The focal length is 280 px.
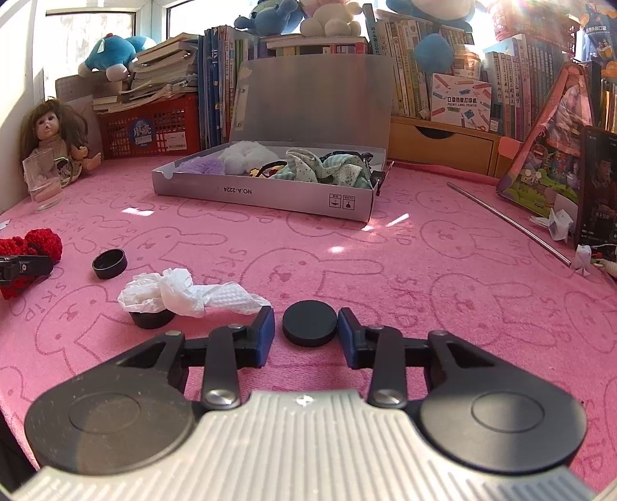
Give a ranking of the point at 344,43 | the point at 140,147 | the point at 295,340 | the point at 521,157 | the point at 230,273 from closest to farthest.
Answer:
the point at 295,340, the point at 230,273, the point at 521,157, the point at 344,43, the point at 140,147

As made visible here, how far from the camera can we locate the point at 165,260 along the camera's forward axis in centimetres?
22.9

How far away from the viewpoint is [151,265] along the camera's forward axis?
0.222m

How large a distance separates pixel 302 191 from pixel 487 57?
471mm

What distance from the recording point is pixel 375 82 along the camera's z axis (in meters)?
0.444

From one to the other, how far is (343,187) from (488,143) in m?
0.362

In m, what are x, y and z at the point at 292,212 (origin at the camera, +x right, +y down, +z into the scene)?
(-0.013, -0.036, 0.312)

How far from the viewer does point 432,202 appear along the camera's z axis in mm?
347

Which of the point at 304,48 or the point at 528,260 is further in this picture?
the point at 304,48

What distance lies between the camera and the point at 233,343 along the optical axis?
0.084 meters

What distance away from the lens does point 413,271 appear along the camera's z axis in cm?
21.9

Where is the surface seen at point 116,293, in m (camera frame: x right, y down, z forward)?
(-0.148, 0.038, 0.189)

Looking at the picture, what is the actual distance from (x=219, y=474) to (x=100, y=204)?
1.457 feet

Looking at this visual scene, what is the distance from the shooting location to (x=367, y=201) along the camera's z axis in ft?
0.911

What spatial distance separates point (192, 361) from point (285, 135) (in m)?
0.504

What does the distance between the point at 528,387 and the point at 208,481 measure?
7.2 cm

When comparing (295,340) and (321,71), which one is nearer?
(295,340)

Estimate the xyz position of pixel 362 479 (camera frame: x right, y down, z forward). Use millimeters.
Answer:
(9, 38, 35)

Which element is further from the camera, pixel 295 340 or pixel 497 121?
pixel 497 121

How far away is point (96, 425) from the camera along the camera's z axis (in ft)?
0.124

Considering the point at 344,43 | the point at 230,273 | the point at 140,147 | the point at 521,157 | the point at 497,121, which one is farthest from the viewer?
the point at 140,147

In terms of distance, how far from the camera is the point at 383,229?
0.281 meters
